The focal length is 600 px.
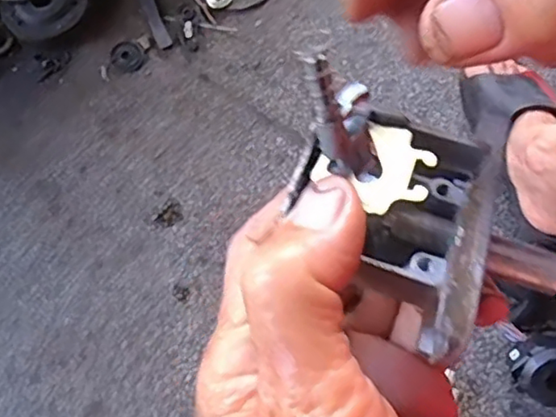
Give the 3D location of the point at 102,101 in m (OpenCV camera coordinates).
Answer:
(-0.208, -0.128, 0.705)

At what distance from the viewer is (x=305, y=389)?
0.125 meters

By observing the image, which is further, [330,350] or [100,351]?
[100,351]

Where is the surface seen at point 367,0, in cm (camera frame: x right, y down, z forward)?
(2.2, -5.2, 14.9)

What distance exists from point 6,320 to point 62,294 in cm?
6.4

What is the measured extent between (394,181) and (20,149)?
63.3 cm

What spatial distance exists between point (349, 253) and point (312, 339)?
0.067 feet

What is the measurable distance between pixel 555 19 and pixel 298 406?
0.094 meters

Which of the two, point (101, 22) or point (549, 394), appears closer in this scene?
point (549, 394)

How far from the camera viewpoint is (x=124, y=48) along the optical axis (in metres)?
0.719

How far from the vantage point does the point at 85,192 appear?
673mm

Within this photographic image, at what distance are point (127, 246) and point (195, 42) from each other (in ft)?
0.857

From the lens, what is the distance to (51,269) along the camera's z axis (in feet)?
2.143

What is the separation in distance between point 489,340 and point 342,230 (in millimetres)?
561

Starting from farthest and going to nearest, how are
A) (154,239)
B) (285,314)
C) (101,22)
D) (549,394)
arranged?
(101,22), (154,239), (549,394), (285,314)

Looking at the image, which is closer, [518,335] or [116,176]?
[518,335]

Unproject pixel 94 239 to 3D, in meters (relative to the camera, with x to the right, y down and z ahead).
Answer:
(-0.202, 0.035, 0.659)

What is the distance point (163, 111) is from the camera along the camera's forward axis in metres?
0.698

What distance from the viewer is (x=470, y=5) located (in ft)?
0.426

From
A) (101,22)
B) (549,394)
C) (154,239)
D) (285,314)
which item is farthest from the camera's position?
(101,22)

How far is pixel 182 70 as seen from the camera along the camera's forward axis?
2.334 feet

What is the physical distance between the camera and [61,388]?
2.022 ft

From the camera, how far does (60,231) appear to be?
66.4cm
